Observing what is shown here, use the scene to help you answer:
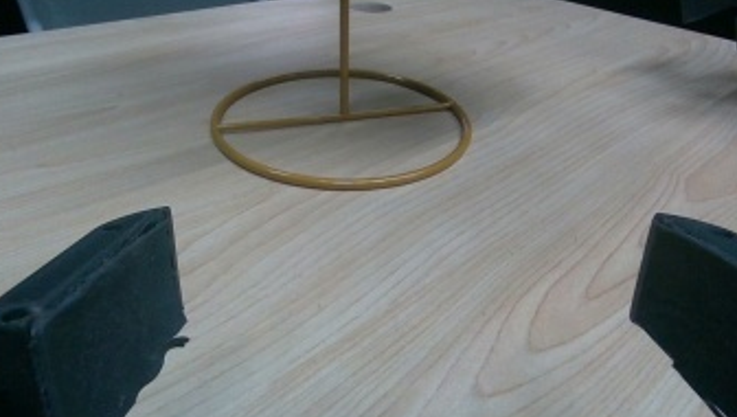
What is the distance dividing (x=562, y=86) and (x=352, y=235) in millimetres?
252

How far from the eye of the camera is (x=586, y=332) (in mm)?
172

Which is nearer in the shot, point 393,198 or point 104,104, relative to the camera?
point 393,198

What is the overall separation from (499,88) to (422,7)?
0.245 meters

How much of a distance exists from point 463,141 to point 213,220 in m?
0.149

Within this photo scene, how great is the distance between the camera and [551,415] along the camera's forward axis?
0.145 meters

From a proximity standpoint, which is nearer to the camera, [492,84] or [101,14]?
[492,84]

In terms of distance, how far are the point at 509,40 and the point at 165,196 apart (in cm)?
36.9

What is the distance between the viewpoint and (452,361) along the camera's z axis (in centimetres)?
15.9

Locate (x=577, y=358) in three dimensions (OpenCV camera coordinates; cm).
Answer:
(7.1, 5.1, 16.2)

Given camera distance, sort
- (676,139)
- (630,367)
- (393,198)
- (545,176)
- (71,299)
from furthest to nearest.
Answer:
1. (676,139)
2. (545,176)
3. (393,198)
4. (630,367)
5. (71,299)

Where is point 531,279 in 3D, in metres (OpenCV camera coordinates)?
(0.066, 0.029, 0.193)

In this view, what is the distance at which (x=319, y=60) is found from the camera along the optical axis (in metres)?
0.394

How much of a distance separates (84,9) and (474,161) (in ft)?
5.466

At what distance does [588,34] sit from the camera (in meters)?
0.504

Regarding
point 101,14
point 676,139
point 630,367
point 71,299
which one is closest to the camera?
point 71,299

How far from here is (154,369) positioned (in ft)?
0.268

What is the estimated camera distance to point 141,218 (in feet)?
0.270

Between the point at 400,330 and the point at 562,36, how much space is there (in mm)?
431

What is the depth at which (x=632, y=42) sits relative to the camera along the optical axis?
1.598ft

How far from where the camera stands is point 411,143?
281 mm

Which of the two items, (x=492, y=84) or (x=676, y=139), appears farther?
(x=492, y=84)

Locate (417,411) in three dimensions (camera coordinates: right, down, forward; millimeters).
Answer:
(15, 62, 144)
